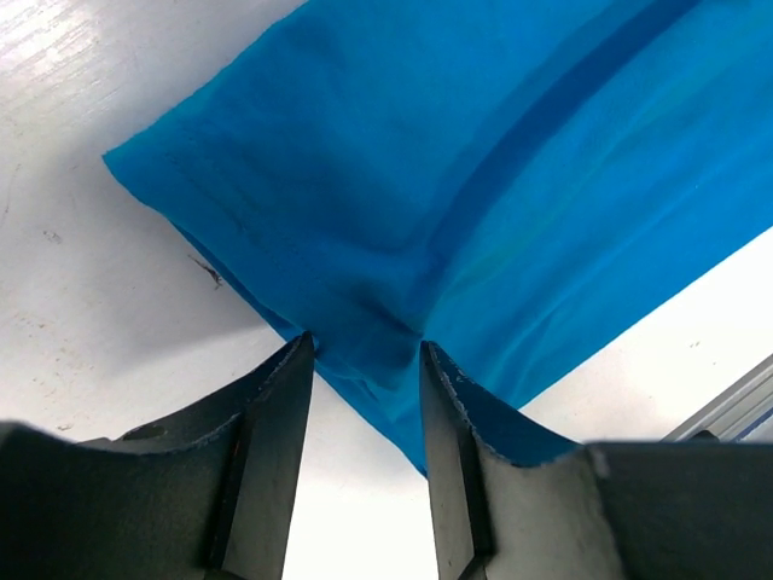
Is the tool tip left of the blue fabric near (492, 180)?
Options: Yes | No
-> Yes
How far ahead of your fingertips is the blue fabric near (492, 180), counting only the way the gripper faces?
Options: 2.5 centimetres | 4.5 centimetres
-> 4.5 centimetres
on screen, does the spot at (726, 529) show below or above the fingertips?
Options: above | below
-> below
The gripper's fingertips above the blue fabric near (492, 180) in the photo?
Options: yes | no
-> no
